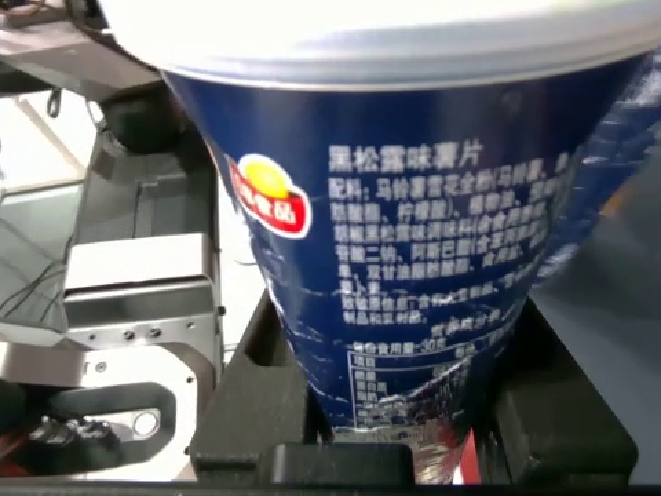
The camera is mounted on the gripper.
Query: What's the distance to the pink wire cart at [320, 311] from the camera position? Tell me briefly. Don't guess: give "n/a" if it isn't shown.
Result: n/a
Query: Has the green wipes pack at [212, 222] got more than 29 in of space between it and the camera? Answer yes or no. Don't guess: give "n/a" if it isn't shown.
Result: n/a
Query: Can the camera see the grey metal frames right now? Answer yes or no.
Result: yes
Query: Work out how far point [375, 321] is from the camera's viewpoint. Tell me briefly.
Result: Looks like 2.4 in.
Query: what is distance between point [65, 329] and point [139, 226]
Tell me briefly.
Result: About 4.8 in, straight-line.
